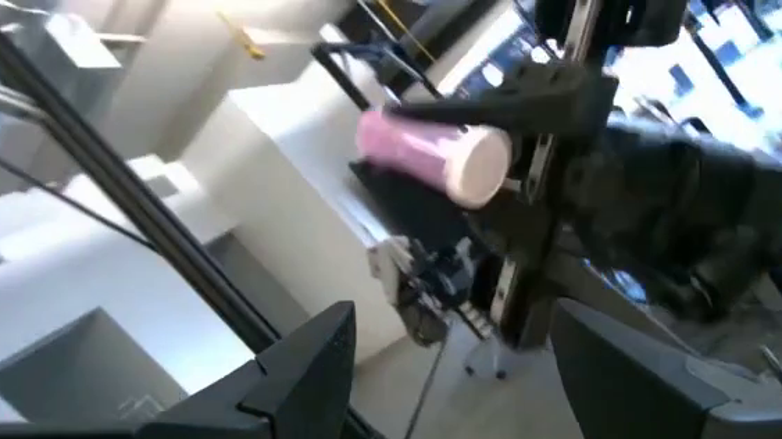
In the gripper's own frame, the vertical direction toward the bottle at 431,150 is up.
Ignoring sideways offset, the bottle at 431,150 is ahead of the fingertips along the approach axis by 93 millimetres.
